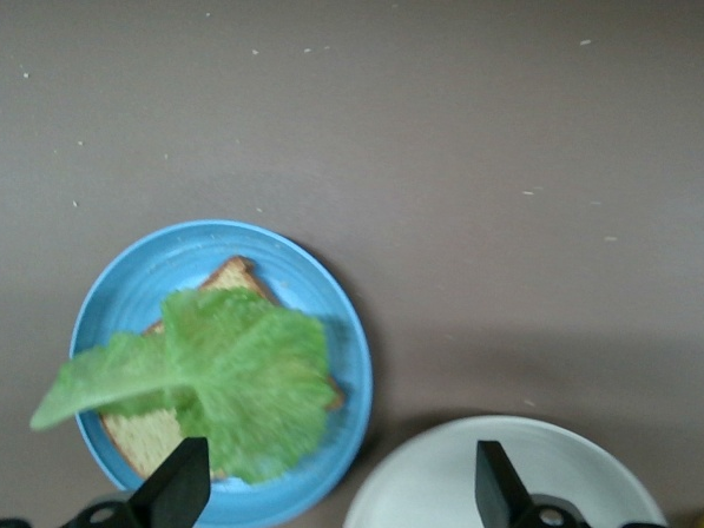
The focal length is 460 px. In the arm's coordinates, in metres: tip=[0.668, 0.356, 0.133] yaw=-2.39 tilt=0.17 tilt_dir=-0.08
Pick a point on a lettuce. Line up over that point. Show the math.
Lettuce: pixel (236, 362)
Spot straight below the gripper: (382, 376)
Error right in the image: about -0.082 m
Error up in the image: about 0.015 m
Image right, in the arm's axes = (cos(yaw), sin(yaw)) = (cos(-2.39), sin(-2.39)) = (-0.731, -0.683)
Image up, in the arm's axes = (-sin(yaw), cos(yaw)) = (0.683, -0.731)
Move = error right * image right + error up * image up = -0.082 * (-0.731, -0.683) + 0.015 * (0.683, -0.731) = (0.070, 0.045) m
Goal = tip + move = (0.668, 0.356) + (0.070, 0.045) = (0.738, 0.401) m
Length of the move = sqrt(0.070^2 + 0.045^2) = 0.083 m
Lined up before moving (within 0.02 m)? 0.083 >= 0.02, so no
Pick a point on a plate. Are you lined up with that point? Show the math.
Plate: pixel (173, 259)
Spot straight below the gripper: (382, 376)
Error right in the image: about -0.138 m
Error up in the image: about 0.078 m
Image right, in the arm's axes = (cos(yaw), sin(yaw)) = (cos(-2.39), sin(-2.39)) = (-0.731, -0.683)
Image up, in the arm's axes = (-sin(yaw), cos(yaw)) = (0.683, -0.731)
Move = error right * image right + error up * image up = -0.138 * (-0.731, -0.683) + 0.078 * (0.683, -0.731) = (0.154, 0.037) m
Goal = tip + move = (0.668, 0.356) + (0.154, 0.037) = (0.822, 0.393) m
Length of the move = sqrt(0.154^2 + 0.037^2) = 0.158 m
Lined up (within 0.02 m)? 0.158 >= 0.02, so no
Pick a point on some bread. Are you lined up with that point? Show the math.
Bread: pixel (144, 439)
Spot straight below the gripper: (382, 376)
Error right in the image: about -0.156 m
Error up in the image: about -0.039 m
Image right, in the arm's axes = (cos(yaw), sin(yaw)) = (cos(-2.39), sin(-2.39)) = (-0.731, -0.683)
Image up, in the arm's axes = (-sin(yaw), cos(yaw)) = (0.683, -0.731)
Move = error right * image right + error up * image up = -0.156 * (-0.731, -0.683) + (-0.039) * (0.683, -0.731) = (0.087, 0.135) m
Goal = tip + move = (0.668, 0.356) + (0.087, 0.135) = (0.755, 0.491) m
Length of the move = sqrt(0.087^2 + 0.135^2) = 0.161 m
Lined up (within 0.02 m)? 0.161 >= 0.02, so no
